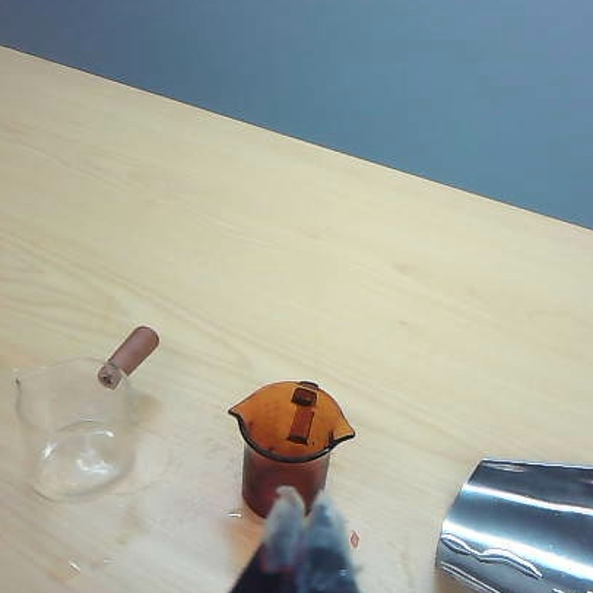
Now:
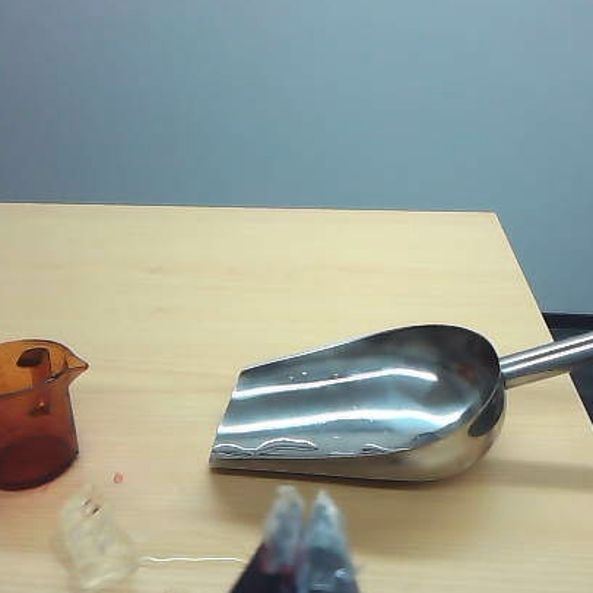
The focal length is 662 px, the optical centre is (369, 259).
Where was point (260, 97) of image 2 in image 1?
[519, 21]
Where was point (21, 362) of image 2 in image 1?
[294, 399]
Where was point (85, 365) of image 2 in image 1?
[351, 433]
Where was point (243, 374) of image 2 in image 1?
[479, 466]
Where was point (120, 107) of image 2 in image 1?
[377, 1]
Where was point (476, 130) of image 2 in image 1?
out of view
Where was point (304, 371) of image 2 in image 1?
[541, 483]
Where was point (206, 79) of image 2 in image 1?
out of view
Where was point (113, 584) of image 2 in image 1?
out of view
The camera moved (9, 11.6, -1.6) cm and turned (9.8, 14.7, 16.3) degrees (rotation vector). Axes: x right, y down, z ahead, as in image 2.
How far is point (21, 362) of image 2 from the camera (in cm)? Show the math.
In image 1: (294, 399)
Lens distortion: small
Without the rotation = (294, 399) rotated by (-9.8, -14.7, -16.3) degrees = (171, 578)
Shift in y = 578 − 362 = 216 px
Pixels from centre = 578 − 259 = 319 px
Depth = (focal length × move down − pixels from centre × move ahead) / shift = (662 × 11.6 − 319 × (-1.6)) / 216 = (7679.2 − (-510.4)) / 216 = 8189.6 / 216 = 37.9 cm
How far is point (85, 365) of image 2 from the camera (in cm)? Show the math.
In image 1: (351, 433)
Lens distortion: small
Without the rotation = (351, 433) rotated by (-9.8, -14.7, -16.3) degrees = (244, 591)
Shift in y = 591 − 365 = 226 px
Pixels from centre = 591 − 259 = 332 px
Depth = (focal length × move down − pixels from centre × move ahead) / shift = (662 × 11.6 − 332 × (-1.6)) / 226 = (7679.2 − (-531.2)) / 226 = 8210.4 / 226 = 36.3 cm
